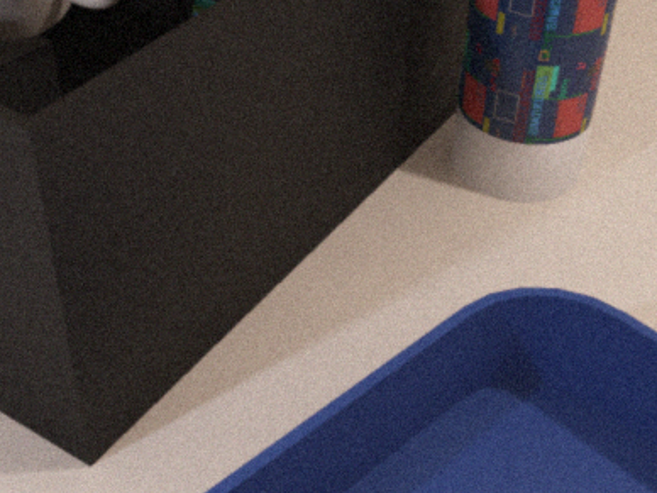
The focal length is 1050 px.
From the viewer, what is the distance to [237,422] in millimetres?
465

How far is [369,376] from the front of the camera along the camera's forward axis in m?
0.410

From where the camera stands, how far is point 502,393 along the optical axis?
47.7 cm

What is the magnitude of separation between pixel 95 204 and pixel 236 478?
0.109 meters

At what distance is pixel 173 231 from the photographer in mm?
430

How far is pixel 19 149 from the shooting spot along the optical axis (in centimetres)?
34.4

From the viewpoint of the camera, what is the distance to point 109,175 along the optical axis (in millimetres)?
379

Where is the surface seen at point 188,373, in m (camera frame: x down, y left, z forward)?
(0.058, 0.064, 0.486)

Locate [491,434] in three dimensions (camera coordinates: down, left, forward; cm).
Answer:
(8.1, -7.1, 45.9)

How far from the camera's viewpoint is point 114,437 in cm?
45.3

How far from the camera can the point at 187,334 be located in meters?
0.472

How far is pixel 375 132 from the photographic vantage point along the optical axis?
563 millimetres

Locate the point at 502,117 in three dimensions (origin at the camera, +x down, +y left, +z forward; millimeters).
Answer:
(-69, -93, 556)
